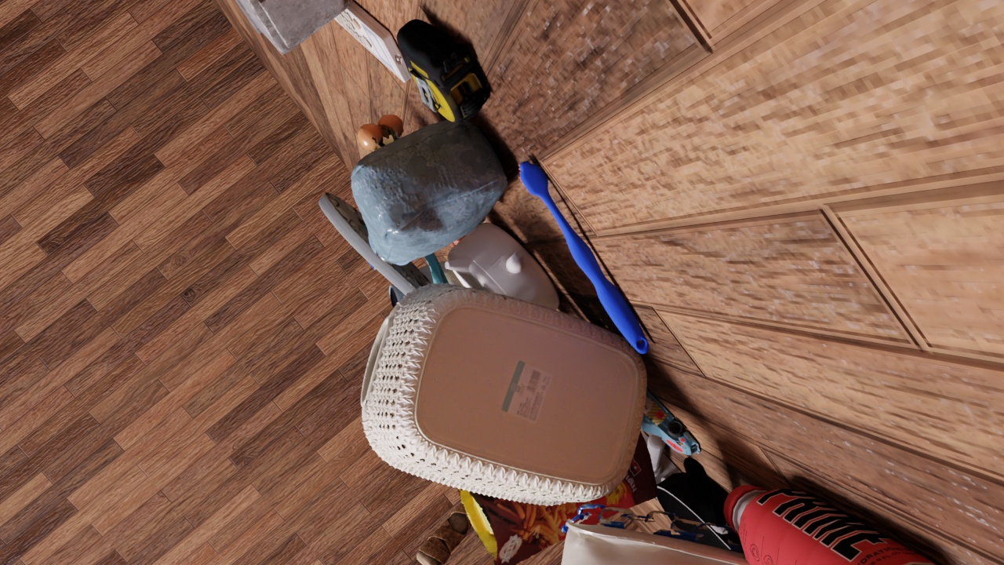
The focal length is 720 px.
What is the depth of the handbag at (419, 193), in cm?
60.1
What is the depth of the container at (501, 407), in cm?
63.8
